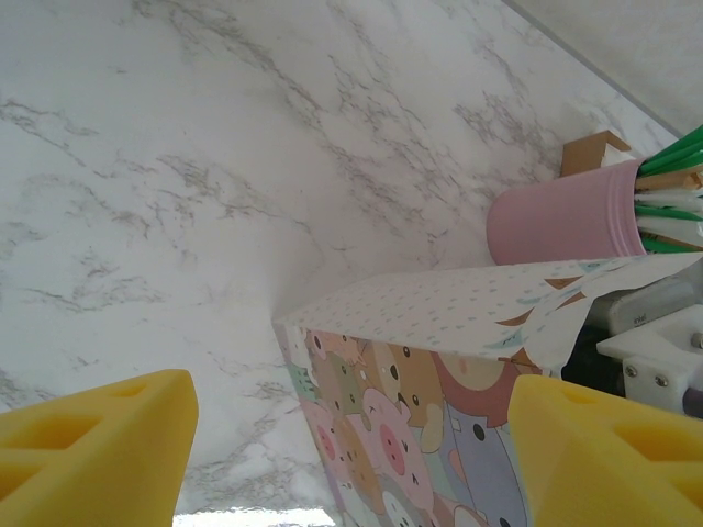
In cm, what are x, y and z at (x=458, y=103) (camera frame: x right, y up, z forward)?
(12.1, 17.6, 47.3)

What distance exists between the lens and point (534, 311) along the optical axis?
16.4cm

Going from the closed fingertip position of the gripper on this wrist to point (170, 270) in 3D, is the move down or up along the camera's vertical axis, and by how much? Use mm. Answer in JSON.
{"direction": "up", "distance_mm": 24}

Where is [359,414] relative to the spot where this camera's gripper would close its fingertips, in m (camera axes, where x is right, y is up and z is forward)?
(0.005, -0.062, 0.162)

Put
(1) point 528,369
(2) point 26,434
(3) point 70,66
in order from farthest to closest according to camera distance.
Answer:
(3) point 70,66
(1) point 528,369
(2) point 26,434

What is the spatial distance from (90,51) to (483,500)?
365 millimetres

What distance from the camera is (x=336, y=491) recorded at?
35.9 cm

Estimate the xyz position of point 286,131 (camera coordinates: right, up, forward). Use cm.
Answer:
(-5.5, 11.4, 37.0)

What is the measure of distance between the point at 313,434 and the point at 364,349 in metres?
0.174

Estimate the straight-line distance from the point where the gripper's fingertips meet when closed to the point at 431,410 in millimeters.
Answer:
103

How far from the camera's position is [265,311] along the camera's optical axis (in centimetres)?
35.2

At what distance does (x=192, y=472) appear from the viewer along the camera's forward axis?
317 mm

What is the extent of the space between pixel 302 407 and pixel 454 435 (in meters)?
0.208

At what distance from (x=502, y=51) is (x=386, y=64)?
18.2cm

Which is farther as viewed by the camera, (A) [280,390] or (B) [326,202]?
(B) [326,202]

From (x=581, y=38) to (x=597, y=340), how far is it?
1.982 feet

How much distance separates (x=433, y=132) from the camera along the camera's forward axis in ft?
1.483

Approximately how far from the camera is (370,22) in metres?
0.421

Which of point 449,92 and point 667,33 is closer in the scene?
point 449,92

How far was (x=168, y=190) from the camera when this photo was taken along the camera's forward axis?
12.61 inches

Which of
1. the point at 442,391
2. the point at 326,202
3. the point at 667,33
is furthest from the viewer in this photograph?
the point at 667,33

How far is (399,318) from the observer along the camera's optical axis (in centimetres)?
23.1

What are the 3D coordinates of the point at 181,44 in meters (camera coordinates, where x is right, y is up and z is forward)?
(-0.131, 0.170, 0.331)

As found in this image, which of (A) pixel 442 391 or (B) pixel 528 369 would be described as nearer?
(B) pixel 528 369

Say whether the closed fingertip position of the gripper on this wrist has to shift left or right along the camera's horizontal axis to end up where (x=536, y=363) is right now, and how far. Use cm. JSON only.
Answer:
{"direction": "right", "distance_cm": 5.4}

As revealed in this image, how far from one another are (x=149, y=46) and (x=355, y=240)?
225mm

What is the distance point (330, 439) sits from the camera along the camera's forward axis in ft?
1.072
